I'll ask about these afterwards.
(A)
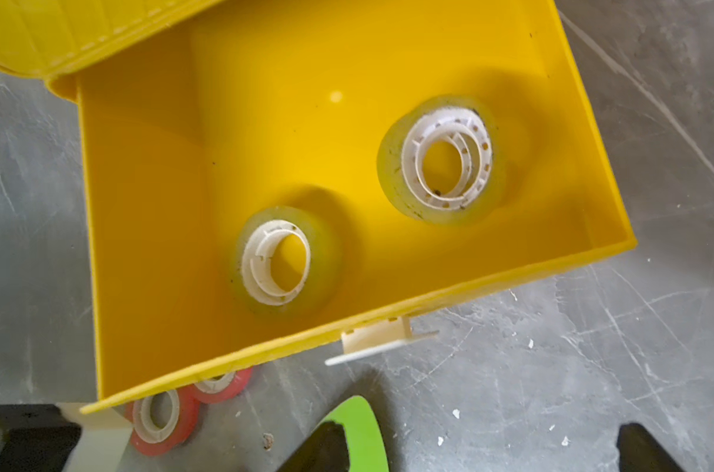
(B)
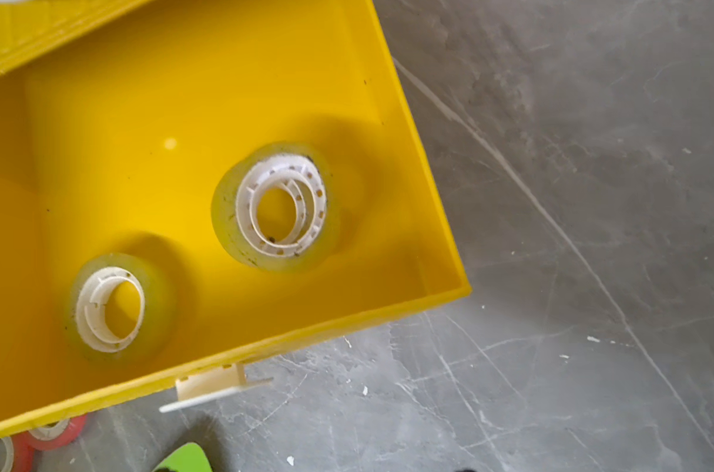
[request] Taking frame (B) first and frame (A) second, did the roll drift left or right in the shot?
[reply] right
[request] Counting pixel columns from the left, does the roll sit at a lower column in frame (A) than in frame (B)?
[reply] no
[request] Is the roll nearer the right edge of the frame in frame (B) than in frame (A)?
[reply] no
